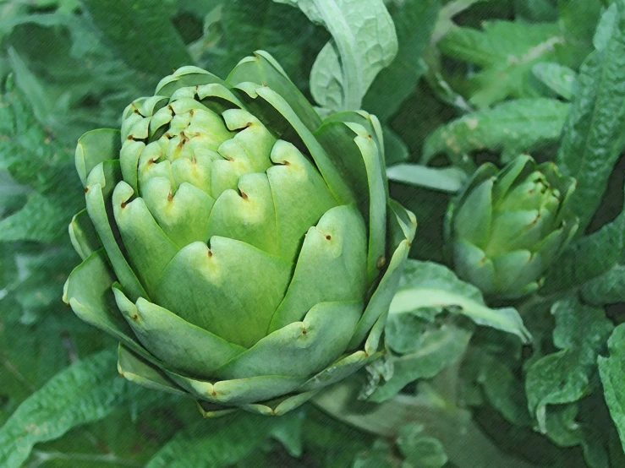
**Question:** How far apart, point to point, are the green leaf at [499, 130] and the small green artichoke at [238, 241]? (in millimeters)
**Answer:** About 144mm

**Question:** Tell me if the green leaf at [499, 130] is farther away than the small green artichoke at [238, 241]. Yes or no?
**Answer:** Yes

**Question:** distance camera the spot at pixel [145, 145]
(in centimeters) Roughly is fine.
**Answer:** About 38cm

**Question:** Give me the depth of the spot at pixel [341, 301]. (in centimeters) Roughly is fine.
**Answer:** About 37cm

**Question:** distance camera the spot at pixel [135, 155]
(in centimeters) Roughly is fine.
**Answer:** About 38cm

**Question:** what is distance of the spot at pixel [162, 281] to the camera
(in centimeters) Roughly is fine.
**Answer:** About 37cm

